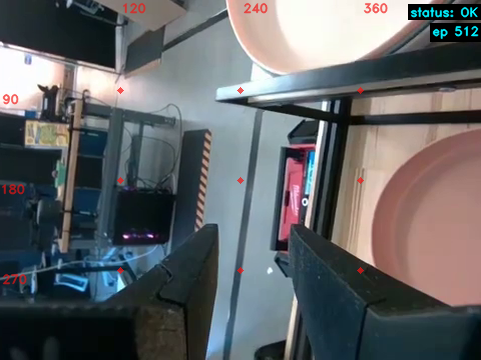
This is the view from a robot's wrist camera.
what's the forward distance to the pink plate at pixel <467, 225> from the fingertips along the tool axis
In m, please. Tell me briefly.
Something like 0.143 meters.
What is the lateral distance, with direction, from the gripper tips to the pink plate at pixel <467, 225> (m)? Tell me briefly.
Estimate: 0.188 meters to the right.
